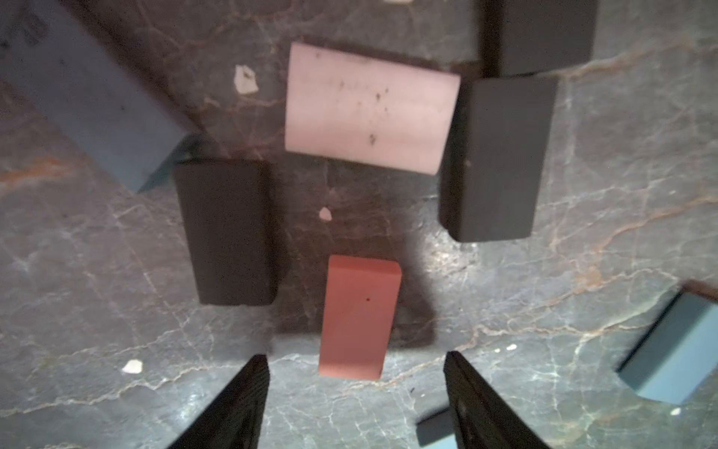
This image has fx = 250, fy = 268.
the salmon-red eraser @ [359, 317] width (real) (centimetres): 2.5
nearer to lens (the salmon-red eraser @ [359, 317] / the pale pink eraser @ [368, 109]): pale pink eraser
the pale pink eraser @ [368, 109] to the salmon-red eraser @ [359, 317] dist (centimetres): 6.3
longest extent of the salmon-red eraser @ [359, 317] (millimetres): 46
